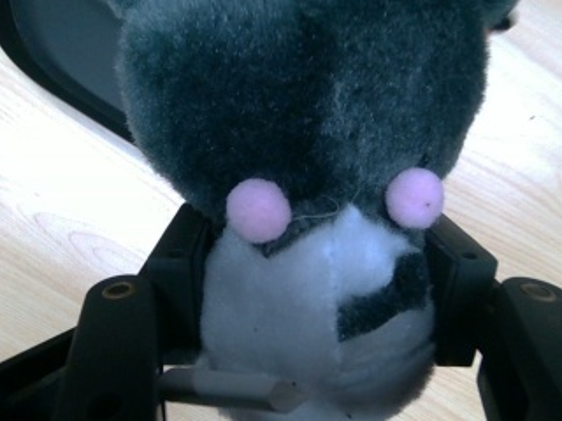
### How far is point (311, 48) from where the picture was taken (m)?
The camera is 0.051 m from point (311, 48).

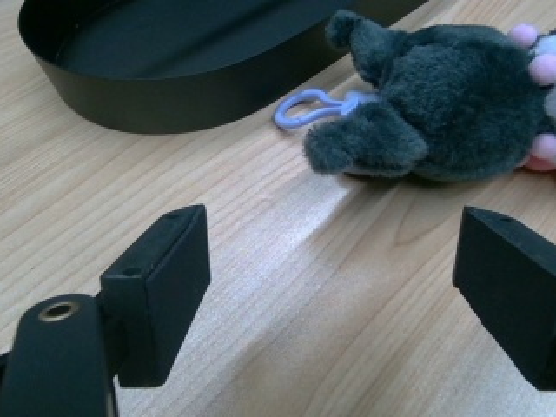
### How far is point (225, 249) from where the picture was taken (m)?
The camera is 0.145 m from point (225, 249).

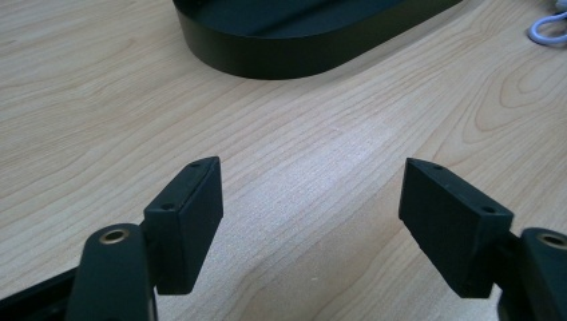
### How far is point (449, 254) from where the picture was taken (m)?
The camera is 0.075 m from point (449, 254).

